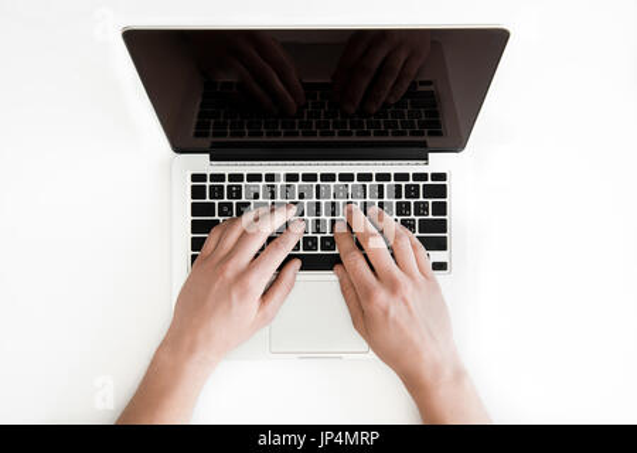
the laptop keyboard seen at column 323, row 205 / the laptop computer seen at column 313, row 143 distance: 66 mm
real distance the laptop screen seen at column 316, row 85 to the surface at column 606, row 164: 335 mm
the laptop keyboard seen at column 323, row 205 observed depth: 608 mm
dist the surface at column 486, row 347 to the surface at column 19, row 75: 585 mm
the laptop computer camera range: 591 mm
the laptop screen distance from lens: 533 mm
